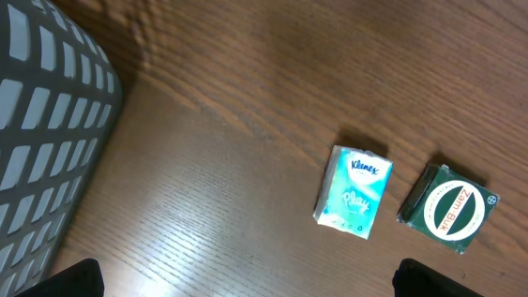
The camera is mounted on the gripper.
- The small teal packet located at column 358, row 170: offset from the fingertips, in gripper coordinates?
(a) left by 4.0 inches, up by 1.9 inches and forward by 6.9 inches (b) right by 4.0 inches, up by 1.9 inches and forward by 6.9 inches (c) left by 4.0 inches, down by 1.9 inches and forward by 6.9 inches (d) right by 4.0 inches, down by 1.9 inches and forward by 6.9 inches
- d
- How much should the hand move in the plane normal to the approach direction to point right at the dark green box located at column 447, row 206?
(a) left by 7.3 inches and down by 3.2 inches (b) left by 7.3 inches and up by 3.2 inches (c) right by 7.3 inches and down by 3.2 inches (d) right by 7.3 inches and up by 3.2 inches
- c
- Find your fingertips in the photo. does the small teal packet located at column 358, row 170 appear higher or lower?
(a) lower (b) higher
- b
